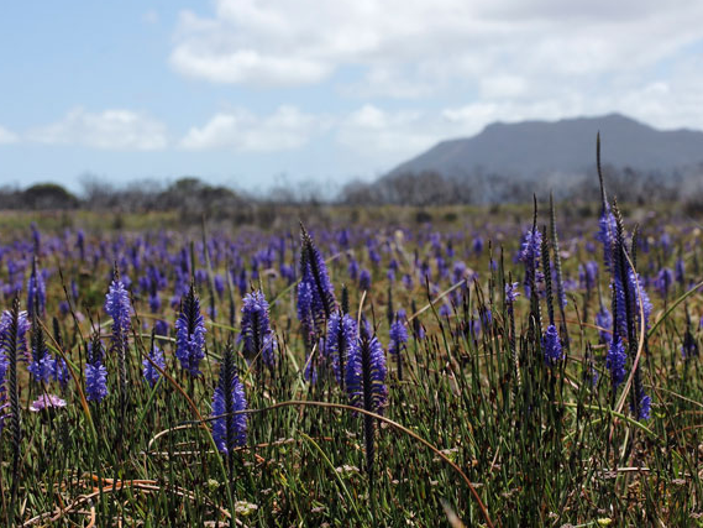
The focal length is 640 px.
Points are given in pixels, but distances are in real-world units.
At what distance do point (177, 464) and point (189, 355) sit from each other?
0.47 m

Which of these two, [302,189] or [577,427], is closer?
[577,427]

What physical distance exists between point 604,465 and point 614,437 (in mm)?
262

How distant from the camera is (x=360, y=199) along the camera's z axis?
180 ft

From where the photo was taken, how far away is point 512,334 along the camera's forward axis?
250 centimetres

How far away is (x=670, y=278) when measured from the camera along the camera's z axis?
7.79m

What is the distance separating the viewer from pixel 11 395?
175 cm

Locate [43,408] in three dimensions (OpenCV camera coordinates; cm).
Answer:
(-138, 65, 283)

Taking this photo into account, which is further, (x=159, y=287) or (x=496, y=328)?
(x=159, y=287)

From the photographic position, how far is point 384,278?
10.9m

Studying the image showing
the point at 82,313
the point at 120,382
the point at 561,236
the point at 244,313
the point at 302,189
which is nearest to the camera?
the point at 120,382

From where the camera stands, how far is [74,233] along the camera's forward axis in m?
19.7

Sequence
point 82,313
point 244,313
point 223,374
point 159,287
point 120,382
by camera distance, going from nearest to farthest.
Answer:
point 223,374 → point 120,382 → point 244,313 → point 82,313 → point 159,287

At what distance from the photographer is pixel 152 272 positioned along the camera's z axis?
9225 millimetres

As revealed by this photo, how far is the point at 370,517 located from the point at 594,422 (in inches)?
47.1

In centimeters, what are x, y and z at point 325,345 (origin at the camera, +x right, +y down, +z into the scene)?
(-12, 38, 299)

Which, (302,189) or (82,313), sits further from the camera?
(302,189)

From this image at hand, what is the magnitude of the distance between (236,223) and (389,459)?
2464cm

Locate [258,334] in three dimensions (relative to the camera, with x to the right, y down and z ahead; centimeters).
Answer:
(-39, 30, 271)

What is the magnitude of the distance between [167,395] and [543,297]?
2.27 metres

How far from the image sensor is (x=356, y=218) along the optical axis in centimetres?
2810

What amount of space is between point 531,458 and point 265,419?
3.90 feet

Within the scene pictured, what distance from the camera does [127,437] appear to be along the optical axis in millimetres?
2708
